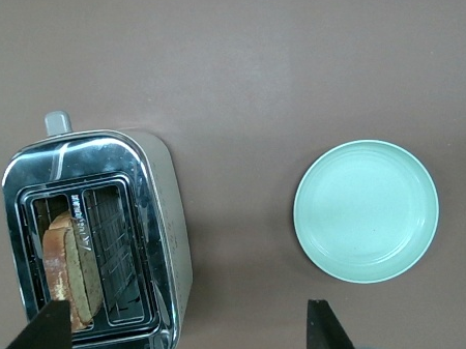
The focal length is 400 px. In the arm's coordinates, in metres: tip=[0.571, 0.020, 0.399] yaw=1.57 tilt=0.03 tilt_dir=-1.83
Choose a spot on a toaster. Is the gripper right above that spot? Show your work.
Toaster: pixel (107, 177)
Spot straight below the gripper: (218, 177)
Gap right in the picture ≈ -0.102 m
Gap up in the picture ≈ 0.026 m
Picture right, in the arm's axes = (cos(yaw), sin(yaw)) = (cos(1.57), sin(1.57)) = (0.001, 1.000)
Picture up, in the arm's axes = (-sin(yaw), cos(yaw)) = (-1.000, 0.001)
Move = gap right × picture right + gap up × picture up = -0.102 × (0.001, 1.000) + 0.026 × (-1.000, 0.001) = (-0.026, -0.102) m
Target = tip + move = (0.571, 0.020) + (-0.026, -0.102) = (0.545, -0.082) m
Distance to move = √((-0.026)² + (-0.102)²) = 0.105 m
Lined up (within 0.02 m)? 0.105 ≥ 0.02, so no
